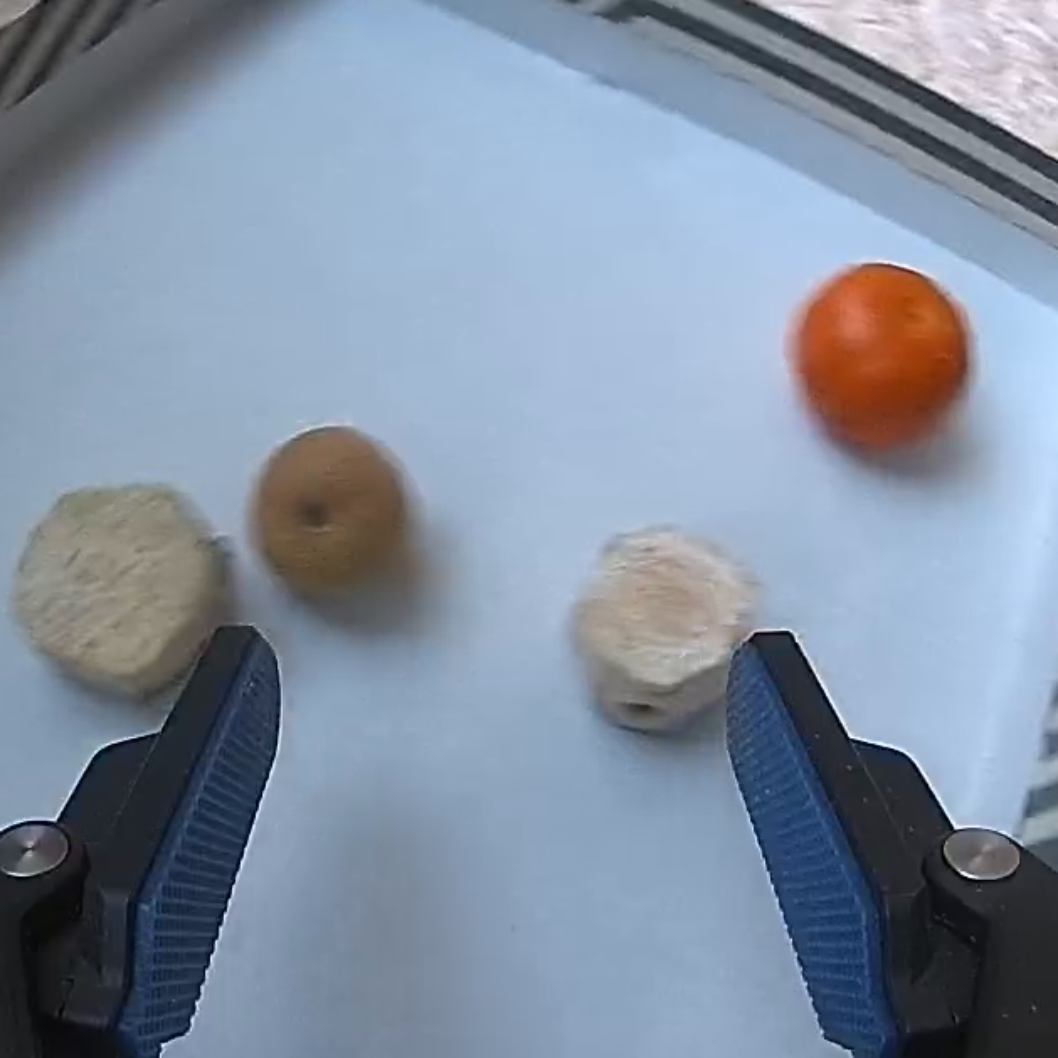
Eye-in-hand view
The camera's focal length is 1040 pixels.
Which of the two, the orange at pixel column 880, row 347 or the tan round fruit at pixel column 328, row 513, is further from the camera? The orange.
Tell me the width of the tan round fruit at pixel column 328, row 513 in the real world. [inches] About 0.9 in.
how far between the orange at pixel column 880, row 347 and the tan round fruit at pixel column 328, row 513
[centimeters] About 9.8 cm.
